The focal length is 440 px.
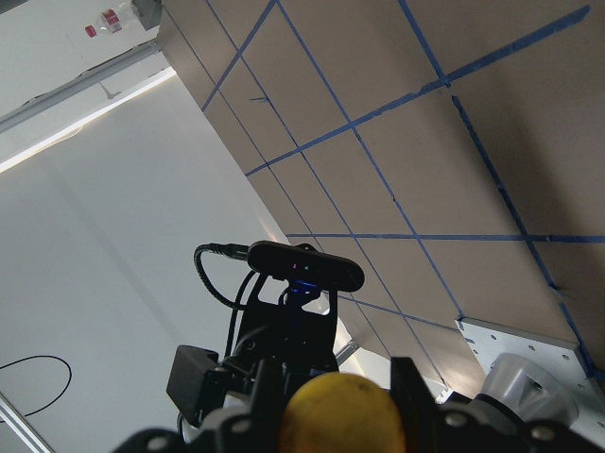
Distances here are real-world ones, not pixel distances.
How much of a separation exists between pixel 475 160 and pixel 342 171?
1.111 feet

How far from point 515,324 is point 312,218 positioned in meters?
0.577

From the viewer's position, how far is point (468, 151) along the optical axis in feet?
1.895

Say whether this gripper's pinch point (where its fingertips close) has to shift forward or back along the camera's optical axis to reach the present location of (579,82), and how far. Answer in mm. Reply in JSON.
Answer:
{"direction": "forward", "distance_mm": 252}

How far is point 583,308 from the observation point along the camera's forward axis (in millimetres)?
572

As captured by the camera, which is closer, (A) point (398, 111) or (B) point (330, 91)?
(A) point (398, 111)

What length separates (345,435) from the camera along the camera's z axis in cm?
12.3

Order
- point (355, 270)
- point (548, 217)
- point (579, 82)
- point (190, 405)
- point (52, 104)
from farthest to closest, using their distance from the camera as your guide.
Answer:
point (52, 104), point (548, 217), point (579, 82), point (355, 270), point (190, 405)

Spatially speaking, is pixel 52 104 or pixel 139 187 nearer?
pixel 52 104

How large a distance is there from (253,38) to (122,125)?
1352mm

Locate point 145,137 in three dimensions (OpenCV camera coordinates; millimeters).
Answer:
(-726, -416, 2009)

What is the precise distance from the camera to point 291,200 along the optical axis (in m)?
1.204

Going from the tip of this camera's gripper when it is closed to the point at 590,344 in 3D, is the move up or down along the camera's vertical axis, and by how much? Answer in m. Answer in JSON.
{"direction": "down", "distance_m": 0.104}

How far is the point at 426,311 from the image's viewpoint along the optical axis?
3.126 ft

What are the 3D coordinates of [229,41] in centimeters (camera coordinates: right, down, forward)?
(-15.9, -39.9, 93.8)

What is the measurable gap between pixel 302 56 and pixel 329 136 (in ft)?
0.516

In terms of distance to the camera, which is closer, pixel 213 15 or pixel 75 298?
pixel 213 15

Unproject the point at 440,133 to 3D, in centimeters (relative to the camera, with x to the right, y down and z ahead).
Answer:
(18.7, -12.9, 60.1)

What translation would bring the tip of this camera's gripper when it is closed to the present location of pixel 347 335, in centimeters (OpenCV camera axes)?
(14.2, 32.2, 138.6)

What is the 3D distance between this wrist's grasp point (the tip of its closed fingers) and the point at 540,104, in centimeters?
42.2

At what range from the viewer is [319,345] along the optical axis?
328 mm

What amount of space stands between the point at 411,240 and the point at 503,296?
0.628ft

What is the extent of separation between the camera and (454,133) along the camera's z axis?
580 mm

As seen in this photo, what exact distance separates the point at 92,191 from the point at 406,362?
6.747ft

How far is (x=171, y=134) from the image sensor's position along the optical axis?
204.0cm

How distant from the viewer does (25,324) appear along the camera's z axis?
6.158 ft

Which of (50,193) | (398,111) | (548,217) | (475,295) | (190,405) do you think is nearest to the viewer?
(190,405)
